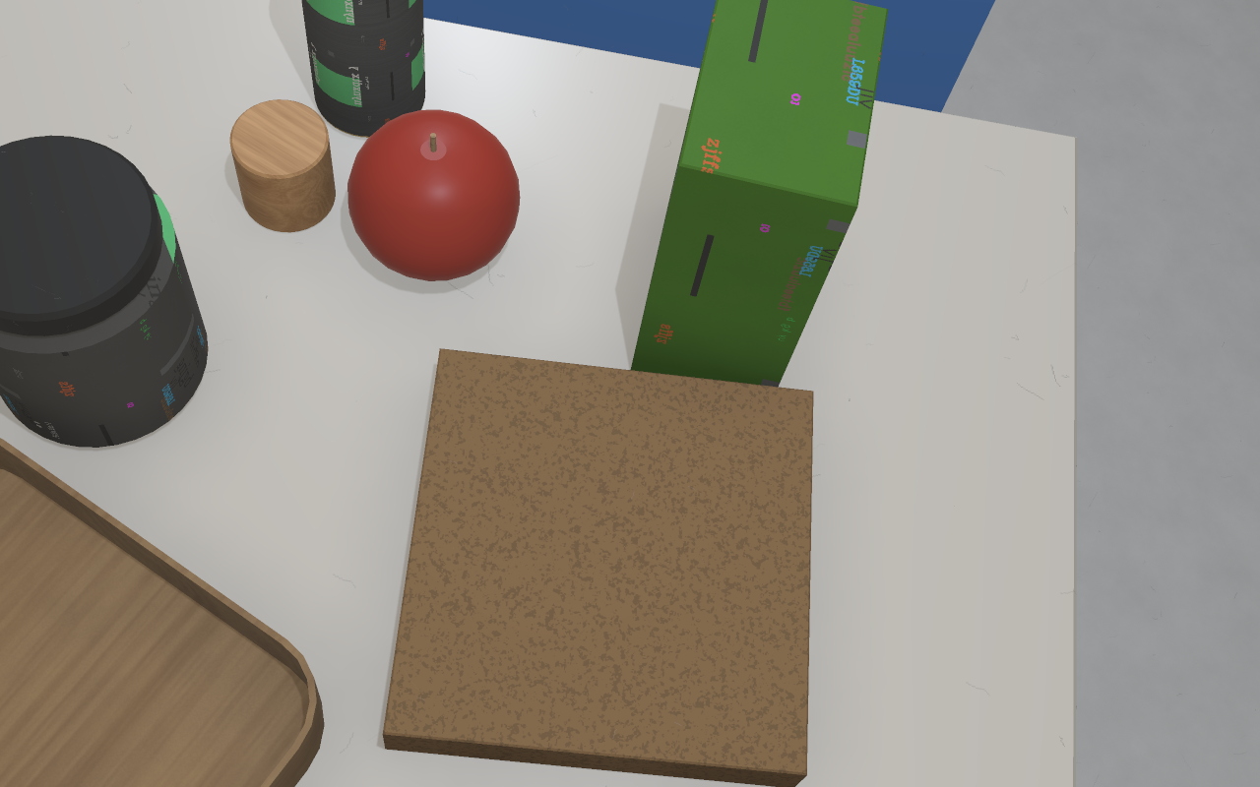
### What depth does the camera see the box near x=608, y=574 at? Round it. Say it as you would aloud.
Fifty-nine centimetres

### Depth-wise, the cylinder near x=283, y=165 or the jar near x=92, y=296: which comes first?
The jar

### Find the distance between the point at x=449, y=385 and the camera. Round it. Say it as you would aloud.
Sixty-two centimetres

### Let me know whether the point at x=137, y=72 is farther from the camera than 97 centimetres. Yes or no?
No

